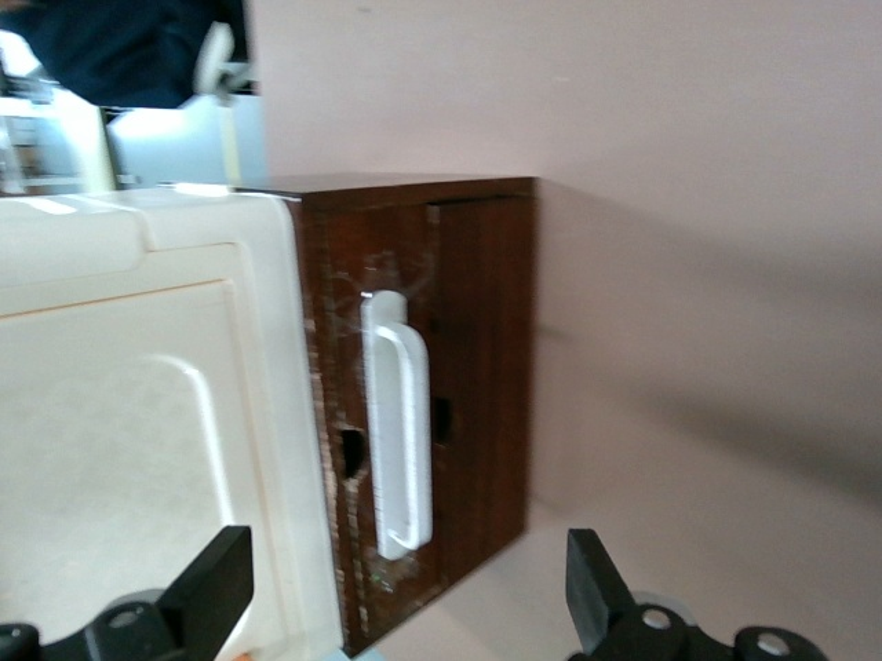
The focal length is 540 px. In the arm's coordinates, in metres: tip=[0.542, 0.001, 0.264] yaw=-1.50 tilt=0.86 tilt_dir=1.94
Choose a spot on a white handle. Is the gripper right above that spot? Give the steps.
White handle: pixel (396, 357)
Going straight down, the gripper lands at: (742, 311)
Offset right in the picture ~ -0.153 m
Offset up in the picture ~ -0.034 m
Picture right, in the arm's axes = (cos(yaw), sin(yaw)) = (cos(-1.50), sin(-1.50)) = (0.071, -0.997)
Picture up, in the arm's axes = (-sin(yaw), cos(yaw)) = (0.997, 0.071)
Move = offset right * picture right + offset up * picture up = -0.153 * (0.071, -0.997) + (-0.034) * (0.997, 0.071) = (-0.045, 0.150) m
Goal = tip + move = (0.542, 0.001) + (-0.045, 0.150) = (0.497, 0.151) m
Length of the move = sqrt((-0.045)**2 + 0.150**2) = 0.157 m
Lined up (within 0.02 m)? 0.157 >= 0.02, so no
